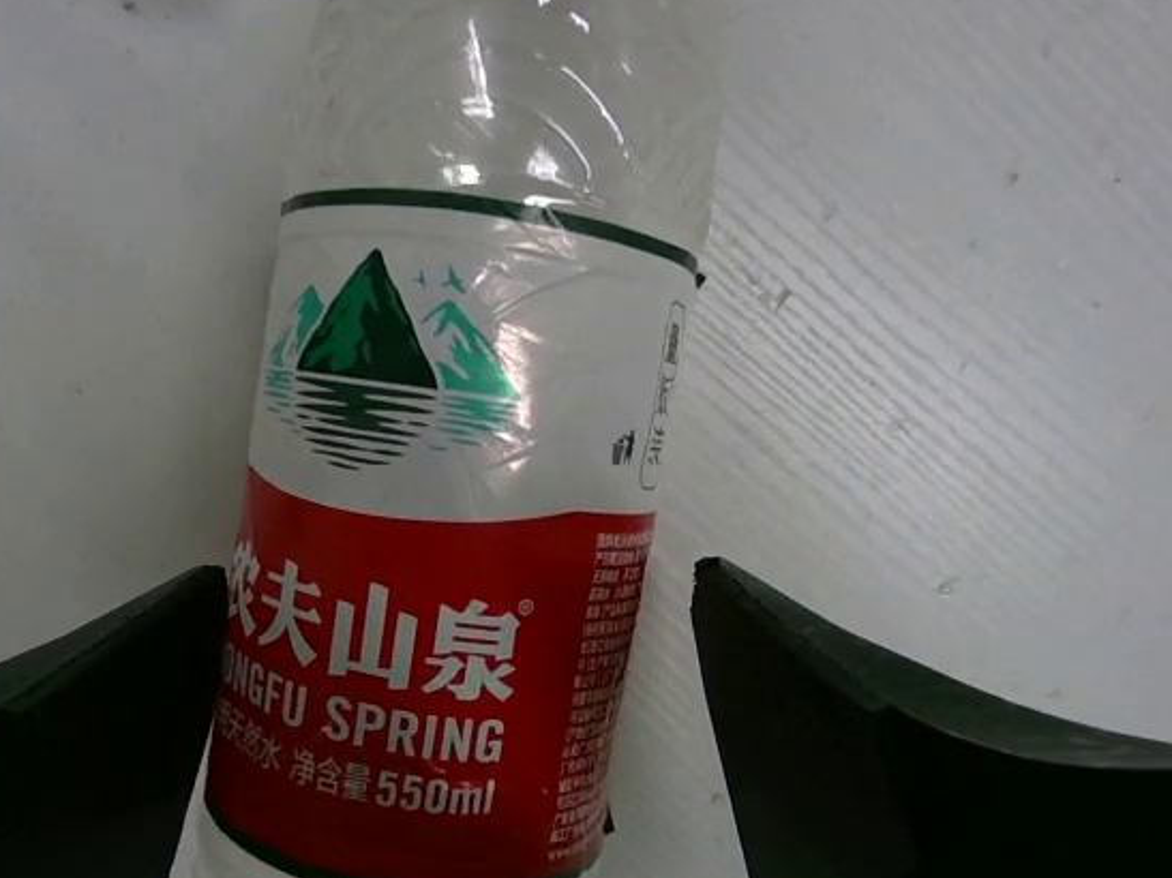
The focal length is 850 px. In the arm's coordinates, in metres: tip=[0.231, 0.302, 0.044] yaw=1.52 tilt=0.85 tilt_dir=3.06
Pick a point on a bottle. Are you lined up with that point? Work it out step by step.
Bottle: pixel (502, 174)
Spot straight below the gripper: (461, 580)
Gap right in the image ≈ 0.007 m
Gap up in the image ≈ 0.058 m
Image right, in the arm's axes = (cos(yaw), sin(yaw)) = (cos(1.52), sin(1.52)) = (0.051, 0.999)
Image up, in the arm's axes = (-sin(yaw), cos(yaw)) = (-0.999, 0.051)
Move = gap right × image right + gap up × image up = 0.007 × (0.051, 0.999) + 0.058 × (-0.999, 0.051) = (-0.058, 0.010) m
Goal = tip + move = (0.231, 0.302) + (-0.058, 0.010) = (0.173, 0.312) m
Length of the move = √((-0.058)² + 0.010²) = 0.059 m
Lined up (within 0.02 m)? 0.059 ≥ 0.02, so no
